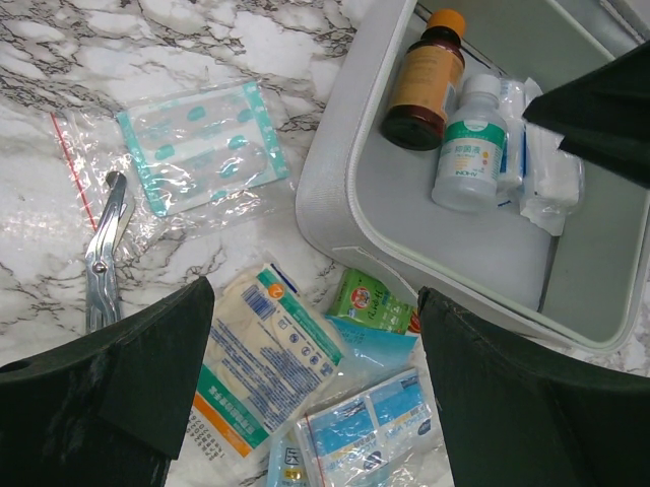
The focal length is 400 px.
What's the camera's distance to the bagged plaster sheet @ (198, 142)?
about 0.247 meters
Is the point at (331, 257) or is the point at (18, 193) the farther one from the camera?
the point at (331, 257)
Tell me how far into the scene the point at (319, 170) sits, measured from the camera.
about 0.225 meters
Depth reading at the green sachet @ (374, 301)?
about 0.276 meters
How far is the white packet @ (269, 355) from where the picture was taken?
about 0.251 meters
What depth does the camera see the point at (587, 135) at?
about 0.201 meters
How far off is the point at (176, 249) from whoever took this picture?
about 0.242 meters
